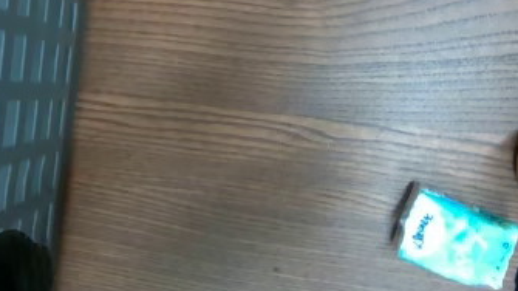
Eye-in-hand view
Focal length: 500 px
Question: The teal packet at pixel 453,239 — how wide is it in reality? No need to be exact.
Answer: ~50 millimeters.

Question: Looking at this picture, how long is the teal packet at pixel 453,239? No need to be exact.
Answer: ~77 millimeters.

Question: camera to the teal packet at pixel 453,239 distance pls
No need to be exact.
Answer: ~343 millimeters.

